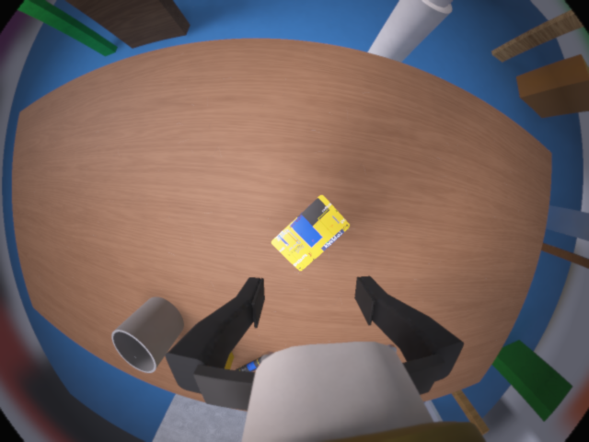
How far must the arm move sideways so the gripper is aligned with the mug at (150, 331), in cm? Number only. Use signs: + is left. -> 19.7
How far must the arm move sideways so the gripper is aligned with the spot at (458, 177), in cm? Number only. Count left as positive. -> -23.1
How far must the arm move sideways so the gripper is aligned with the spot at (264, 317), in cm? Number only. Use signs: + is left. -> 5.4
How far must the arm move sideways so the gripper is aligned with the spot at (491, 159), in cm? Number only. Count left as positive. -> -31.9
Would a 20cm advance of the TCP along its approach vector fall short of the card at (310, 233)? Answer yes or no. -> No
